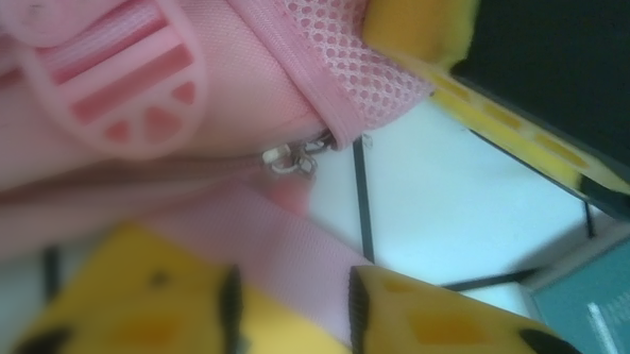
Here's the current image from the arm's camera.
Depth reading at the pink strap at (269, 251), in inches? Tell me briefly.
The distance between the lens and the pink strap at (269, 251) is 5 inches.
